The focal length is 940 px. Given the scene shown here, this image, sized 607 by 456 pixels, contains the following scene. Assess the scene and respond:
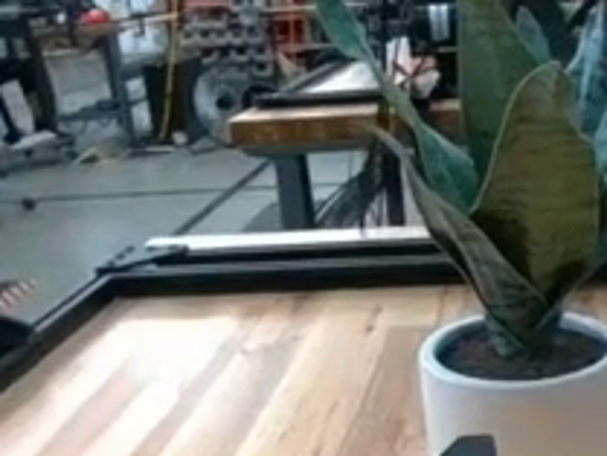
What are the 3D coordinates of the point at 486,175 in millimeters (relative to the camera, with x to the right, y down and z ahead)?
(69, -20, 350)

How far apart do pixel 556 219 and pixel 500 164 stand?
32 mm

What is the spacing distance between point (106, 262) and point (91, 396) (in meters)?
0.24

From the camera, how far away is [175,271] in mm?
878

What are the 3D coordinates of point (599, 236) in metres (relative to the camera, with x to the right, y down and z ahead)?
(0.120, 0.003, 0.369)

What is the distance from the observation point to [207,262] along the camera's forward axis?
0.90m

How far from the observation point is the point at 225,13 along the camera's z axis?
4866mm

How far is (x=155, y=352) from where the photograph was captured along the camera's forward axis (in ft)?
2.44

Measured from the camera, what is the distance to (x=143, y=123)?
17.799 ft

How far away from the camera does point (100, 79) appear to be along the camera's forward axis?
17.911 feet

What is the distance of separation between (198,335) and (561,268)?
0.45 meters

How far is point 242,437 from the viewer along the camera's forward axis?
1.904 feet

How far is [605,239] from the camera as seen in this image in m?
0.38

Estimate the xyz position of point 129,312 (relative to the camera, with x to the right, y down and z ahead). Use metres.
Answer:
(-0.145, 0.075, 0.850)

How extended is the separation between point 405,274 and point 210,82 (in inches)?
168.20

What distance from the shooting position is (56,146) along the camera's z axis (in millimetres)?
5407

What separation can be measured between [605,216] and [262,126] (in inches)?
51.68
